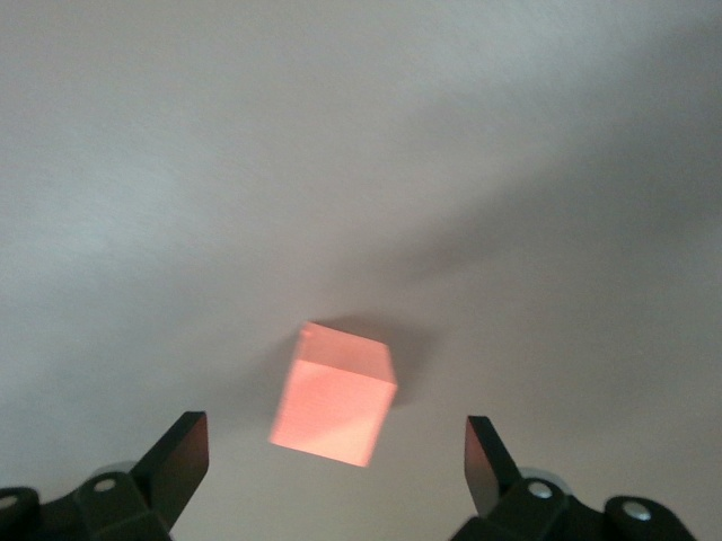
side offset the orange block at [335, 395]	0.7 centimetres left
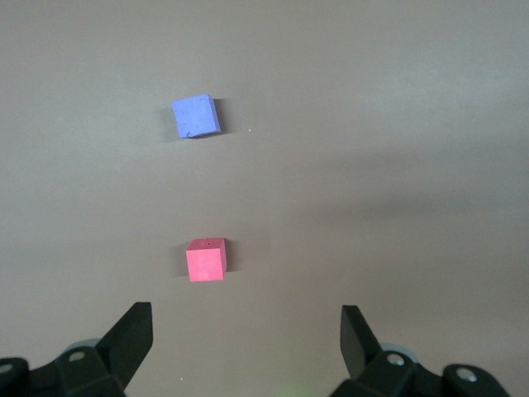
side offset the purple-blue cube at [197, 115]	10.3 centimetres left
